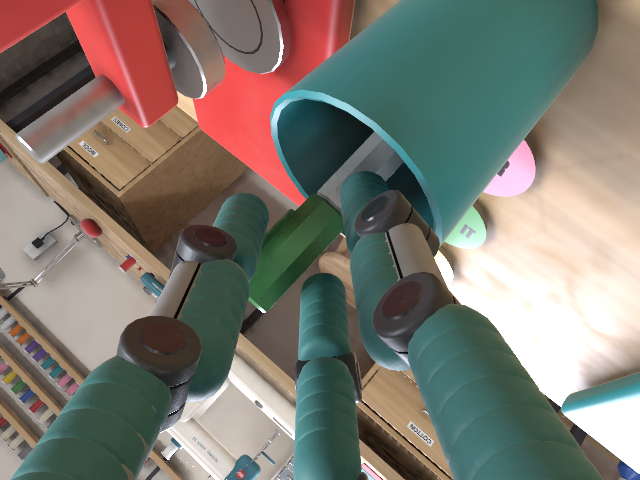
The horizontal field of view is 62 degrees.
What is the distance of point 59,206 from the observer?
84.11 inches

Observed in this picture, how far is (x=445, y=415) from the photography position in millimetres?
71

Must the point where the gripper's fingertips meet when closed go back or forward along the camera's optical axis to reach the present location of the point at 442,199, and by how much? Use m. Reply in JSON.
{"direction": "back", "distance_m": 0.025}

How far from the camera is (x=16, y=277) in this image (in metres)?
2.123

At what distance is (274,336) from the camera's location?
2086mm

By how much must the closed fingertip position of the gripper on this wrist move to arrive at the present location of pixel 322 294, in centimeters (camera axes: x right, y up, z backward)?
(0.4, -1.4, -0.5)

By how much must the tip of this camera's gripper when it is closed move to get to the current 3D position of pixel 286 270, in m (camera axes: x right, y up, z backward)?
(-0.008, -0.006, -0.006)

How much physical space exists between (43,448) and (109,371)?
17 millimetres

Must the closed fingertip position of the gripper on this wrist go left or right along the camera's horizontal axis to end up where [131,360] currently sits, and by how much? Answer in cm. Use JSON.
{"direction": "left", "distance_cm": 3.0}

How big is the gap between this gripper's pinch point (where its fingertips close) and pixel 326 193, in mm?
24

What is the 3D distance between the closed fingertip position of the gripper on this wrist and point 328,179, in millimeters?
40

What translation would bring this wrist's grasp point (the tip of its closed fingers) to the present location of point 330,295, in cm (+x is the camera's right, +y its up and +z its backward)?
(0.6, -1.4, -0.5)

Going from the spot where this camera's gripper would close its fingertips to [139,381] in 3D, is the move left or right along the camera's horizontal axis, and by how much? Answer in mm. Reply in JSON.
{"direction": "left", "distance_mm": 27}

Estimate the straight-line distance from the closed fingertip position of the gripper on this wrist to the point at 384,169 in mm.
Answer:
41

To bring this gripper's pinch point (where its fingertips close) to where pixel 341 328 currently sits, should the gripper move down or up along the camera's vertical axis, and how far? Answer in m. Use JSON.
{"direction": "down", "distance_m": 0.023}

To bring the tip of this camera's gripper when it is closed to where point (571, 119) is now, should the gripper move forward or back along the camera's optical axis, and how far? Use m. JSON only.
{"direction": "forward", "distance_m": 0.049}

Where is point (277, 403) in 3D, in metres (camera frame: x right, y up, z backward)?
(-0.119, -0.458, -1.478)

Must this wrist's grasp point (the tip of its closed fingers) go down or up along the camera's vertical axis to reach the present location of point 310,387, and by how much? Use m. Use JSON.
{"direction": "down", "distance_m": 0.035}

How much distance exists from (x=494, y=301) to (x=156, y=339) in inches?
11.97

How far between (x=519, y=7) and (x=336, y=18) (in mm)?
100
